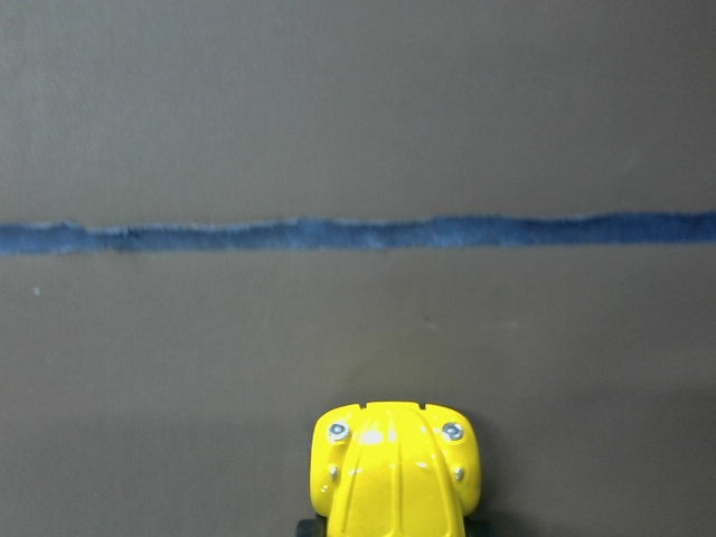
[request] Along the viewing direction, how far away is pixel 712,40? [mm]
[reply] 171
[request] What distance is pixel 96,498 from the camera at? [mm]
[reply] 178
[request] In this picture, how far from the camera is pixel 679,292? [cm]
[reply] 17
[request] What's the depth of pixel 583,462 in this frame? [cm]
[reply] 18
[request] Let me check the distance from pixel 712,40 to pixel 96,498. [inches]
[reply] 10
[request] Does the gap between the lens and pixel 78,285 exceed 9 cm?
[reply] yes
